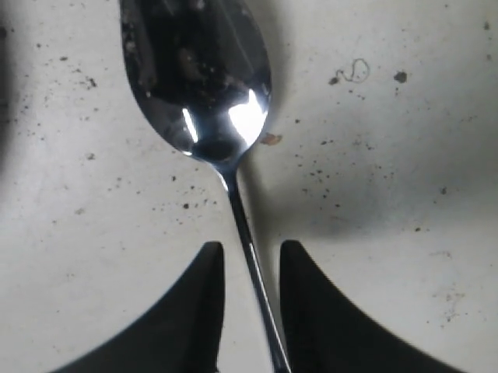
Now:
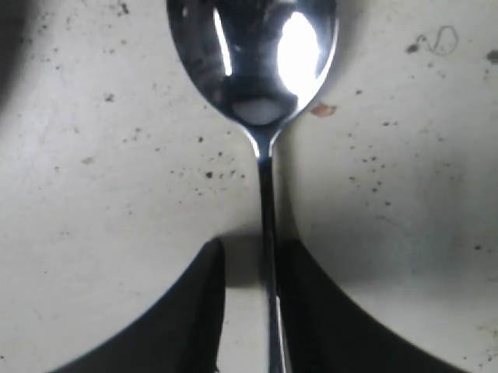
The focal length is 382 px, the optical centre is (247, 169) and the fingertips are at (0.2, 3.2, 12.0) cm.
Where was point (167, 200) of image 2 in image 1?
[154, 233]
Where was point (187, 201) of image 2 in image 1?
[171, 231]
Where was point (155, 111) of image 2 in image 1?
[131, 161]
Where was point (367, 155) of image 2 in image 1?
[313, 169]
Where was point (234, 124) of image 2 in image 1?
[200, 162]
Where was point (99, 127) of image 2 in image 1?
[85, 182]
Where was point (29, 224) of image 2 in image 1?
[37, 272]
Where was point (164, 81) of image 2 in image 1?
[135, 136]
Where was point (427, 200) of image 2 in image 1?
[368, 197]
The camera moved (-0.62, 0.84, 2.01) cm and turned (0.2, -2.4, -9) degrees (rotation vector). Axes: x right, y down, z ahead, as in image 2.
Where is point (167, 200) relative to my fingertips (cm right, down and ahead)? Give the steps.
In image 1: (154, 233)
Lens distortion: small
With the camera's turn undone = (154, 233) rotated by (-0.2, 2.4, 9) degrees = (162, 220)
Shift in y = 220 - 200 = 20 px
Pixels from centre = 220 - 169 = 51 px
Depth = (focal length × move down - pixels from centre × move ahead) / shift = (382 × 0.84 - 51 × 2.01) / 20 = (320.88 - 102.51) / 20 = 218.37 / 20 = 10.9 cm
Right of the camera = (x - centre x) × depth / focal length = (167 - 247) × 10.9 / 382 = -2.3 cm
Down from the camera = (y - centre y) × depth / focal length = (200 - 169) × 10.9 / 382 = 0.9 cm
Offset = (right, down, depth) - fingertips = (-2.3, 0.9, 10.9) - (0.2, 3.2, 12.0) = (-2.5, -2.3, -1.1) cm
Between the fingers? no
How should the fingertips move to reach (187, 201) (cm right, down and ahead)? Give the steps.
In image 1: (171, 231)
Lens distortion: small
With the camera's turn undone = (171, 231) rotated by (-0.2, 2.4, 9) degrees = (179, 221)
Shift in y = 221 - 201 = 20 px
Pixels from centre = 221 - 169 = 52 px
Depth = (focal length × move down - pixels from centre × move ahead) / shift = (382 × 0.84 - 52 × 2.01) / 20 = (320.88 - 104.52) / 20 = 216.36 / 20 = 10.8 cm
Right of the camera = (x - centre x) × depth / focal length = (187 - 247) × 10.8 / 382 = -1.7 cm
Down from the camera = (y - centre y) × depth / focal length = (201 - 169) × 10.8 / 382 = 0.9 cm
Offset = (right, down, depth) - fingertips = (-1.7, 0.9, 10.8) - (0.2, 3.2, 12.0) = (-1.9, -2.3, -1.2) cm
Between the fingers? no
